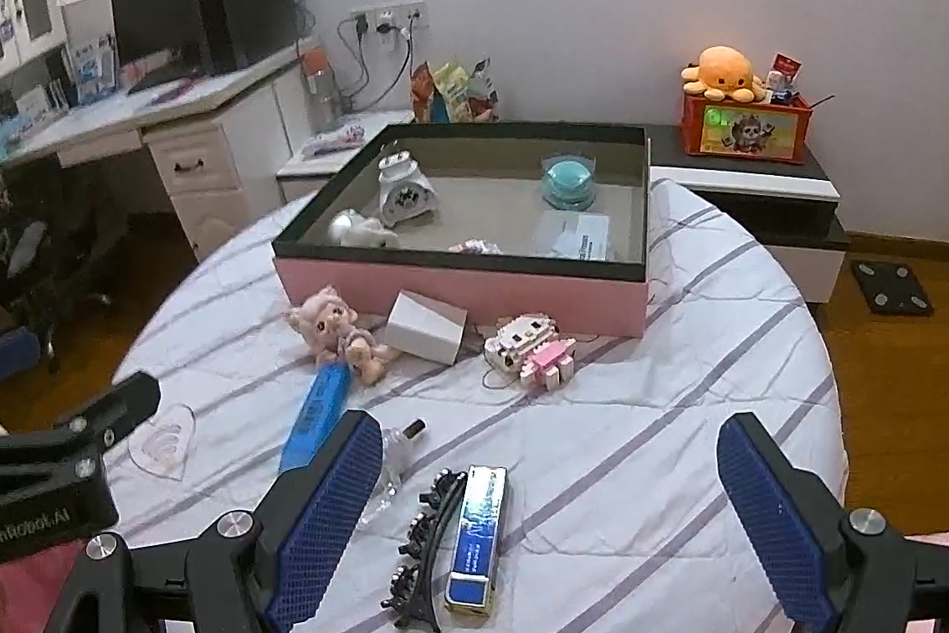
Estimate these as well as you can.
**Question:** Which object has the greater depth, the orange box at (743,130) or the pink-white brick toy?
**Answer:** The more distant is the orange box.

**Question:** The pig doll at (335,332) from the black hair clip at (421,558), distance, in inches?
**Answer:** Looks like 6.2 in.

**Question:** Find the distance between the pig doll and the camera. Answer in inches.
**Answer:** Roughly 12.4 in.

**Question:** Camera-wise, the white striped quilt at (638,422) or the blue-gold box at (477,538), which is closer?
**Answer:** The closer one is the blue-gold box.

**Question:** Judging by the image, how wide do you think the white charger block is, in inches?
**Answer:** I'd say 2.0 in.

